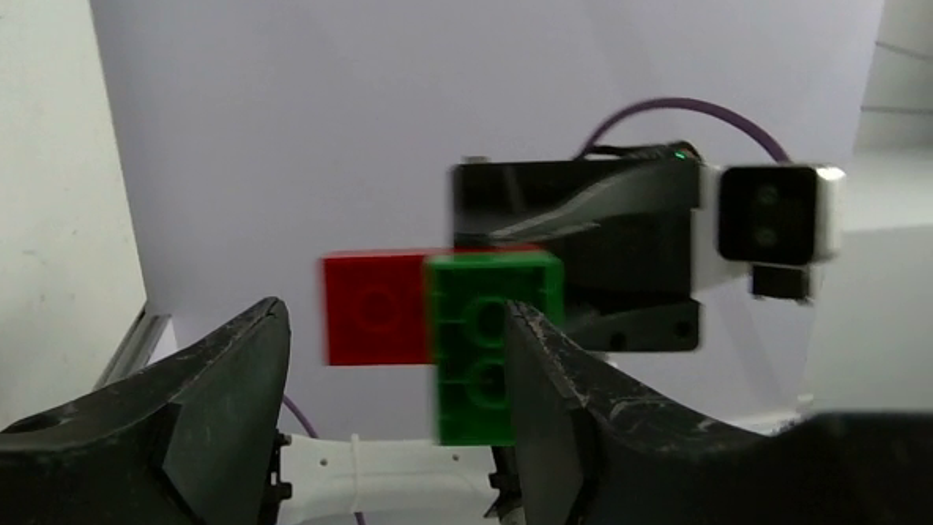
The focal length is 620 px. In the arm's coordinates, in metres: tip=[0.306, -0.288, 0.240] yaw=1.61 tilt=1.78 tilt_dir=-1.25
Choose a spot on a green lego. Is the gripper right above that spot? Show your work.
Green lego: at (472, 284)
Where the gripper would land: (394, 312)
Error right in the image ≈ -0.004 m
Error up in the image ≈ -0.002 m
Image right, in the arm's axes = (cos(yaw), sin(yaw)) = (cos(1.61), sin(1.61)) = (-0.039, 0.999)
Image up, in the arm's axes = (-sin(yaw), cos(yaw)) = (-0.999, -0.039)
Move = error right × image right + error up × image up = -0.004 × (-0.039, 0.999) + (-0.002) × (-0.999, -0.039) = (0.002, -0.004) m
Target = tip + move = (0.306, -0.288) + (0.002, -0.004) = (0.308, -0.292) m
Length of the move = √(0.002² + (-0.004)²) = 0.004 m
Lined up (within 0.02 m)? 0.004 < 0.02, so yes
